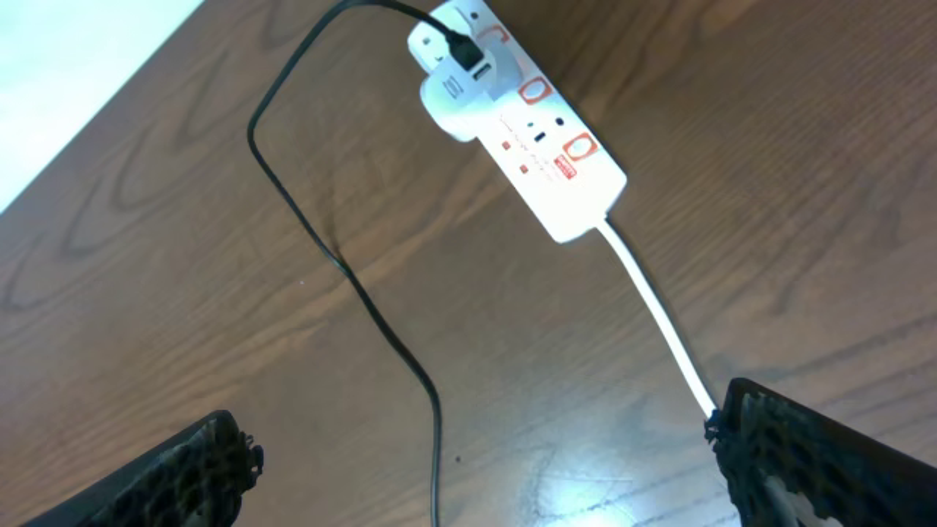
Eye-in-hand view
Q: How far is the white adapter at column 495, row 103 in front of your fingers, counting only the direction they point? Report lengths in mm.
A: 268mm
Q: how do i move the hand so it points straight at the white adapter at column 495, row 103, left/right and up/down
Report lengths in mm.
A: 20mm right, then 35mm up
